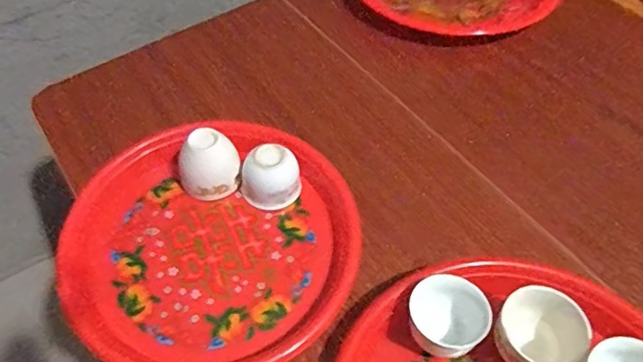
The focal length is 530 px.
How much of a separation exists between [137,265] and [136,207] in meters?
0.06

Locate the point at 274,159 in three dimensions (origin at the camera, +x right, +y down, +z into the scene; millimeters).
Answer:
(-40, -18, 451)

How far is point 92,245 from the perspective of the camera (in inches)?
17.28

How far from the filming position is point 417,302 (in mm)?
382

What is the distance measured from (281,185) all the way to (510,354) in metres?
0.22

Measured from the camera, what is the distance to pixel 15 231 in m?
0.92

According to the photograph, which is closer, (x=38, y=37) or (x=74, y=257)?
(x=74, y=257)

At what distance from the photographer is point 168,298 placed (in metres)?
0.42

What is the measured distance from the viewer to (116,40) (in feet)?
2.60

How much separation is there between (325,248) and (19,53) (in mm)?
548

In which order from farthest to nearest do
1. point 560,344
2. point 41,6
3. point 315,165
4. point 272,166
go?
point 41,6
point 315,165
point 272,166
point 560,344

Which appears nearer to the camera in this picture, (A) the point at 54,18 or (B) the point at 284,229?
(B) the point at 284,229

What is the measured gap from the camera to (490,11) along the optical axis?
24.39 inches

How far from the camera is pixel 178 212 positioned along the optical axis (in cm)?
46.3

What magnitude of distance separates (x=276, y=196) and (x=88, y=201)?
0.17m

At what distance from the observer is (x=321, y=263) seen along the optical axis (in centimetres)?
43.7

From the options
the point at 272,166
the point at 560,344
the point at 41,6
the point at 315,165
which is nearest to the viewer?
the point at 560,344

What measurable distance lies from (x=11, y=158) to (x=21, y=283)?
0.30 m

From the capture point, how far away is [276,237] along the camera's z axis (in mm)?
453

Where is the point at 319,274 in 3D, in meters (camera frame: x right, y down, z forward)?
(-0.002, 0.076, 0.431)

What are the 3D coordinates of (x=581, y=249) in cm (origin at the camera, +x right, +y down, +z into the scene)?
(23.6, 6.3, 49.9)

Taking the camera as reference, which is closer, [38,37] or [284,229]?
[284,229]

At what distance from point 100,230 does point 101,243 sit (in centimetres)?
1.4
